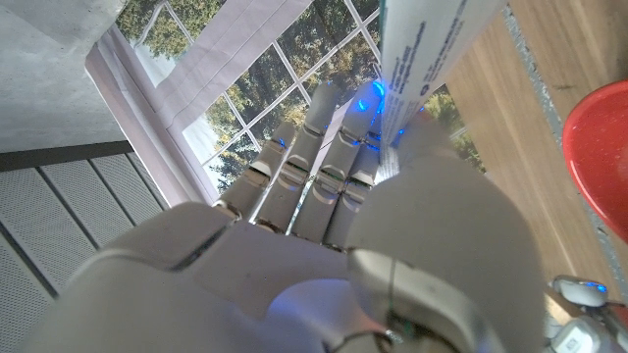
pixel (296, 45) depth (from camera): 57.0cm
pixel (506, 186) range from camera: 48.2cm
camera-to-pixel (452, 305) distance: 4.2cm
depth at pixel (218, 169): 69.4cm
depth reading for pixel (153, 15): 63.6cm
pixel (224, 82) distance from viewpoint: 63.4cm
